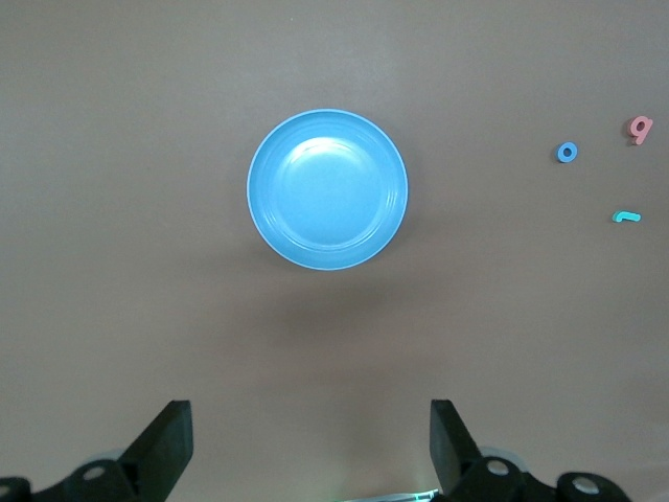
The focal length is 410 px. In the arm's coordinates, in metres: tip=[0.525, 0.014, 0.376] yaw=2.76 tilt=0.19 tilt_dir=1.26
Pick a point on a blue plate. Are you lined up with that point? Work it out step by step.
Blue plate: pixel (328, 187)
Where the gripper would land: (325, 224)
Gap right in the picture ≈ 0.005 m
Gap up in the picture ≈ 0.046 m
Picture right, in the arm's axes = (cos(yaw), sin(yaw)) = (cos(2.76), sin(2.76)) = (-0.928, 0.372)
Picture up, in the arm's axes = (-sin(yaw), cos(yaw)) = (-0.372, -0.928)
Move = gap right × picture right + gap up × picture up = 0.005 × (-0.928, 0.372) + 0.046 × (-0.372, -0.928) = (-0.022, -0.041) m
Goal = tip + move = (0.525, 0.014) + (-0.022, -0.041) = (0.503, -0.027) m
Length of the move = √((-0.022)² + (-0.041)²) = 0.047 m
Lined up (within 0.02 m)? 0.047 ≥ 0.02, so no
